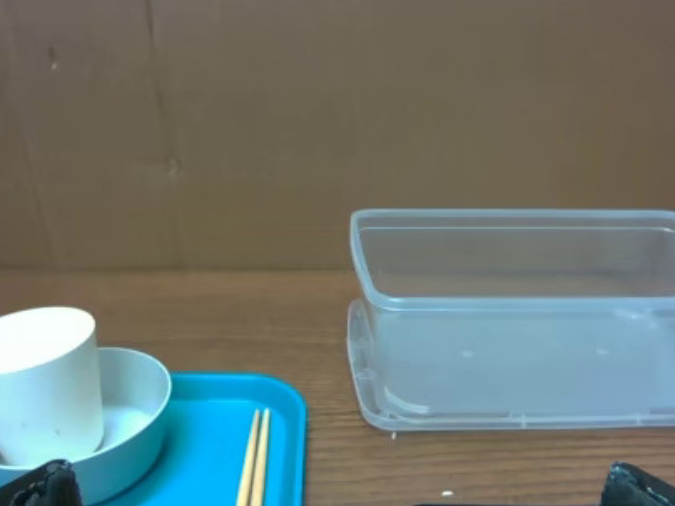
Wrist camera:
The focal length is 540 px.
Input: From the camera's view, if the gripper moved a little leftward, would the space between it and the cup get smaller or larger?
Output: Smaller
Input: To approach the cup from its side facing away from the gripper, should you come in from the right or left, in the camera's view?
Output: Left
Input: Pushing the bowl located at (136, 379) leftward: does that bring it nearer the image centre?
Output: No
